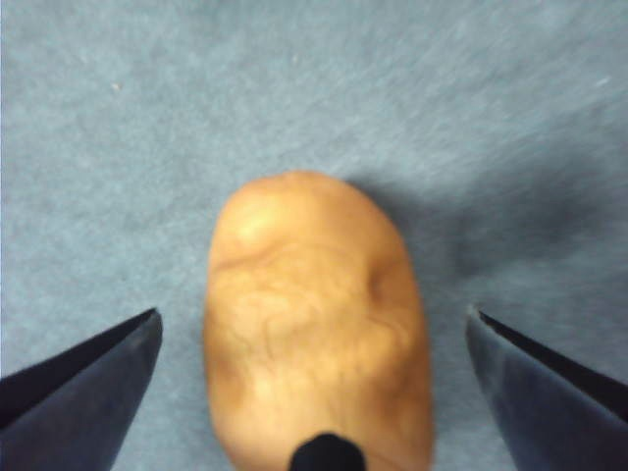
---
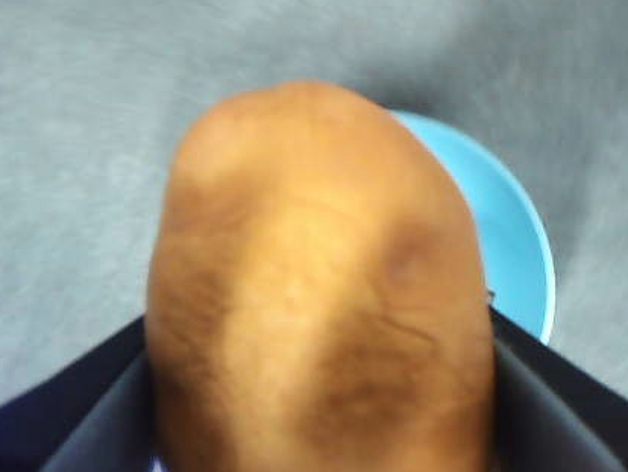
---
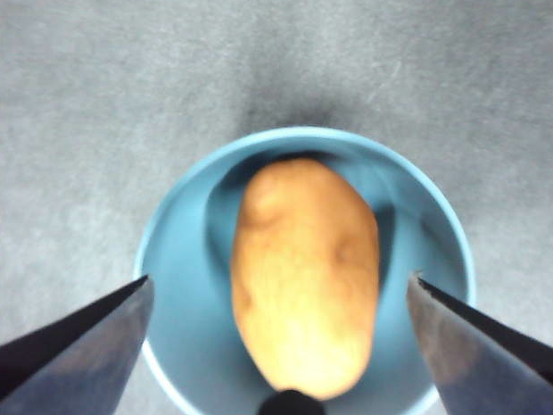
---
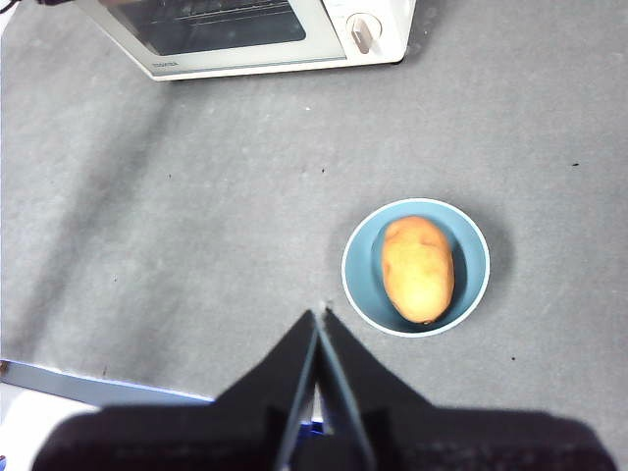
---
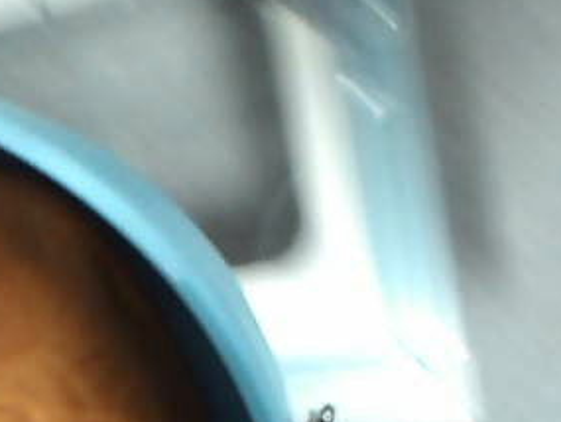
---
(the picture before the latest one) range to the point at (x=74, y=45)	31.1 inches
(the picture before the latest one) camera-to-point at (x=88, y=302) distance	21.5 inches
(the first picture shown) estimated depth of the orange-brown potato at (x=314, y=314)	3.7 inches
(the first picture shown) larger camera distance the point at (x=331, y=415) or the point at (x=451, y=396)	The point at (x=451, y=396)
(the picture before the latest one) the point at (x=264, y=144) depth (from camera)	21.5 inches
